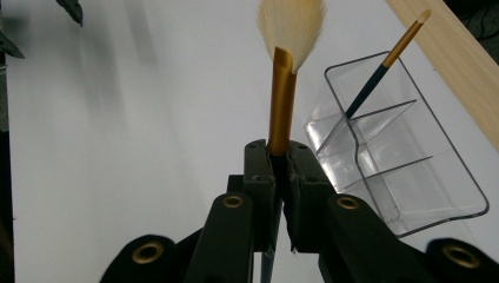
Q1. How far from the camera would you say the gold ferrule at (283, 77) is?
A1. Somewhere near 8.6 cm.

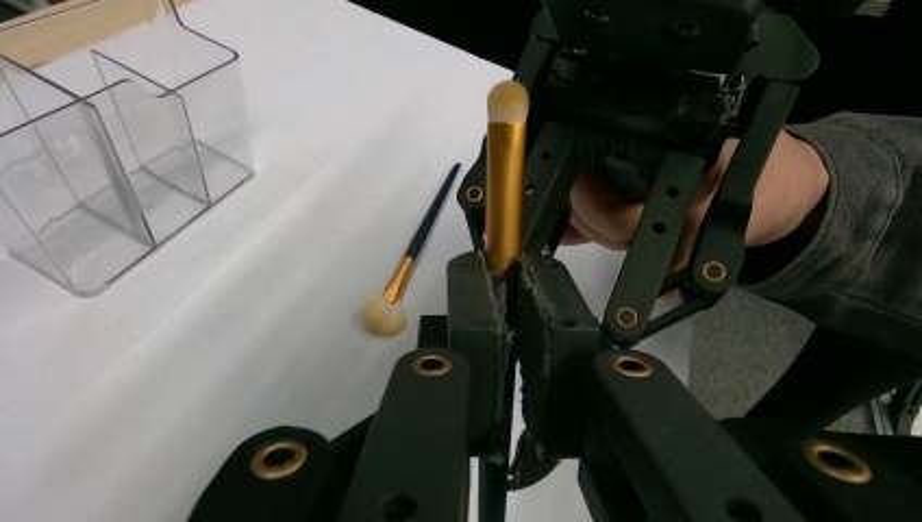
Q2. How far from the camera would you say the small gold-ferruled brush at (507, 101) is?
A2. Somewhere near 8.6 cm.

